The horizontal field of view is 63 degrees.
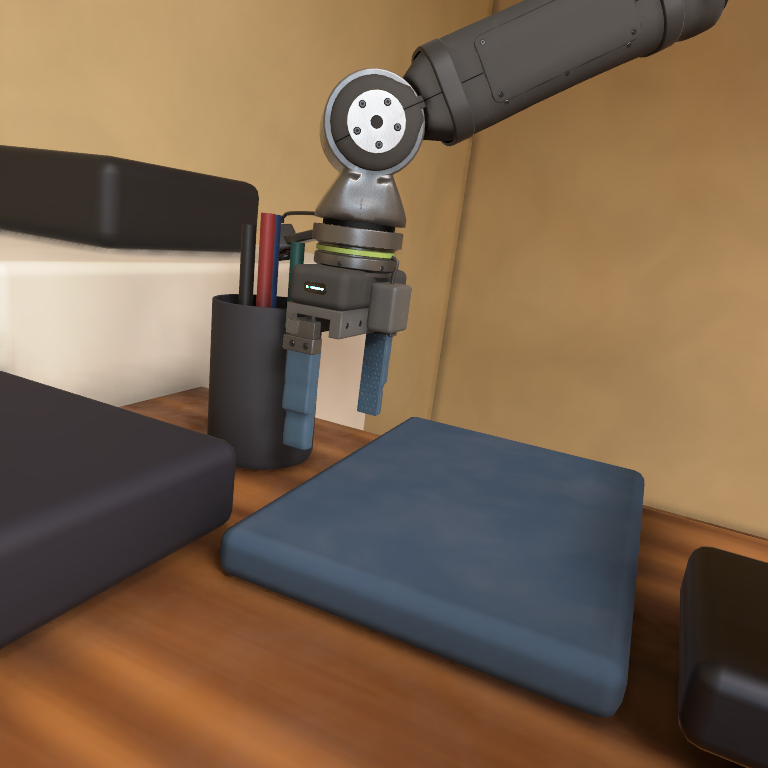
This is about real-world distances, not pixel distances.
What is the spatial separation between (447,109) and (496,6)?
2470mm

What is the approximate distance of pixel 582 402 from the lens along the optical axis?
2615 millimetres

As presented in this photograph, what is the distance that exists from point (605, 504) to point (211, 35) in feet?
3.853

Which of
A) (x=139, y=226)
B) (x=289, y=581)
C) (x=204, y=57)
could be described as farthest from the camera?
(x=204, y=57)

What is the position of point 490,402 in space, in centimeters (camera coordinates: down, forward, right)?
(8.2, 278.5, 47.1)

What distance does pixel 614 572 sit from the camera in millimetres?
357

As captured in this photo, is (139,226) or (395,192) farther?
(139,226)

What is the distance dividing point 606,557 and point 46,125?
0.993 meters

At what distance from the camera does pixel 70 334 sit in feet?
1.803

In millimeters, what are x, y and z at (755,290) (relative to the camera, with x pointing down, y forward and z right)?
(-340, 2286, 1350)

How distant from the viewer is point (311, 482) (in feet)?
1.394

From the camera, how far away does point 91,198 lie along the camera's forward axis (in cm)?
68.1

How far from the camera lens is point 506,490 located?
455 millimetres

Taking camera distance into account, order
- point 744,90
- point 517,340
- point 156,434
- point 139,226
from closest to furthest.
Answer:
point 156,434 → point 139,226 → point 744,90 → point 517,340

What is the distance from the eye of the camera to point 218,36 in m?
1.224

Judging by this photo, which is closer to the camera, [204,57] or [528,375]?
[204,57]

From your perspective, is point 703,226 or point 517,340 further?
point 517,340

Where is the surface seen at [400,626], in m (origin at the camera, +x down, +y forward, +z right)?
(0.120, 0.311, 0.008)

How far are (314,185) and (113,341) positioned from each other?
114.8 cm

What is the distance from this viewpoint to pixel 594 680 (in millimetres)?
276

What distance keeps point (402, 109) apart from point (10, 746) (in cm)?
40.8

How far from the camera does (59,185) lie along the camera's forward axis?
69.8 centimetres

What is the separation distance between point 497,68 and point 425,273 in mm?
2042
